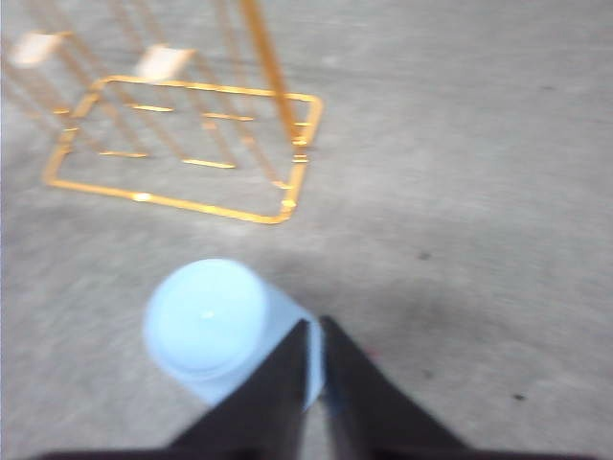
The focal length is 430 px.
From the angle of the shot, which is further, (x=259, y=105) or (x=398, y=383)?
(x=259, y=105)

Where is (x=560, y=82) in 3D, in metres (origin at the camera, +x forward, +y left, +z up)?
(0.357, -0.202, 0.120)

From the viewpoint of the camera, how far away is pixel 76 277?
1.122ft

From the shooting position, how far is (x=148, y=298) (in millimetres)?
325

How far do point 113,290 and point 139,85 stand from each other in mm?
212

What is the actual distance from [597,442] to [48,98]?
535 mm

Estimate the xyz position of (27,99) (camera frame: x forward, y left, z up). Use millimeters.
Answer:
(446, 295, 133)

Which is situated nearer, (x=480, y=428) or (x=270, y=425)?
(x=270, y=425)

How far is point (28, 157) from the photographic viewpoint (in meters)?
0.408

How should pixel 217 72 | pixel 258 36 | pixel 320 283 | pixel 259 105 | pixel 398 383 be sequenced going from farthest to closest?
pixel 217 72, pixel 259 105, pixel 320 283, pixel 398 383, pixel 258 36

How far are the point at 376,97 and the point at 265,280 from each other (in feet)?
0.616

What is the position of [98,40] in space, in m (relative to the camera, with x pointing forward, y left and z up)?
(0.472, 0.235, 0.204)

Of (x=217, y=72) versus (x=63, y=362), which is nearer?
(x=63, y=362)

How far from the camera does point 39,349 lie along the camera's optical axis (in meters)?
0.319

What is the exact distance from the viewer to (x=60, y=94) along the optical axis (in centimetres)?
44.2

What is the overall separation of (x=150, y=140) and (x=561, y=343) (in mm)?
360

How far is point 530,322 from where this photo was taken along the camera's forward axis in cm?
27.7

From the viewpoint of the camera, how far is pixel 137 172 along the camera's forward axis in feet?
1.247

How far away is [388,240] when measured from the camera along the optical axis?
0.317 metres

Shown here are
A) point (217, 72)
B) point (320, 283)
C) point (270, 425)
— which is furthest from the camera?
point (217, 72)

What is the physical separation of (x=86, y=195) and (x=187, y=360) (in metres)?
0.254

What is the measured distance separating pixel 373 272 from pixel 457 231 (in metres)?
0.068

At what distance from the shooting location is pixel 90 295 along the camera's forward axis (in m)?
0.333
